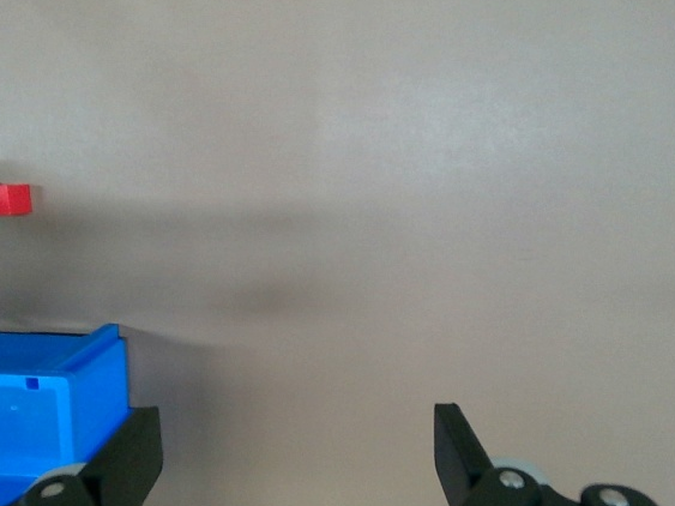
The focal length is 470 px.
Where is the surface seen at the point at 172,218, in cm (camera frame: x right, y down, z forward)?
(-20.3, -4.2, 56.4)

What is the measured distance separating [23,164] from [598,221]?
696 millimetres

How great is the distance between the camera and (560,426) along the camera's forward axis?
582mm

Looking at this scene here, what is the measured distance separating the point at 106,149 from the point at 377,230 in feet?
1.125

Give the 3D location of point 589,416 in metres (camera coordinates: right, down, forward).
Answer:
(0.310, 0.202, 0.578)

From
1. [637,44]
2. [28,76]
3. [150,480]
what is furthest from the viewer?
[28,76]

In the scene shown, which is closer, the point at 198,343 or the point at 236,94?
the point at 236,94

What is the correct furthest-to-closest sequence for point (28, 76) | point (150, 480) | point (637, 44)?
point (28, 76) > point (637, 44) > point (150, 480)

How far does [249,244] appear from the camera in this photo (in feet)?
1.850

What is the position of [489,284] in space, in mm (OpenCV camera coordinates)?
(181, 38, 556)

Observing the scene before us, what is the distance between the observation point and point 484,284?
556 mm

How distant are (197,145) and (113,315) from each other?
0.810 feet

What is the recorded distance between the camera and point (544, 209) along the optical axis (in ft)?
1.756

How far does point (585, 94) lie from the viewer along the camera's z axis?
51.0 cm

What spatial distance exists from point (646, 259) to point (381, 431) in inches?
14.88

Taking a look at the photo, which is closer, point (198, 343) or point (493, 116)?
point (493, 116)

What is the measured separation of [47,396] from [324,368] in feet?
1.233

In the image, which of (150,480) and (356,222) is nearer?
(150,480)

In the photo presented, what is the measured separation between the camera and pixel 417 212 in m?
0.545

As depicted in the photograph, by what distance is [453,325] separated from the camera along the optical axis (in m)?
0.567

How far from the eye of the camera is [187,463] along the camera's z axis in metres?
0.625

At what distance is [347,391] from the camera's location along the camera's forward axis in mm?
591

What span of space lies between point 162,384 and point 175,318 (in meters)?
0.094
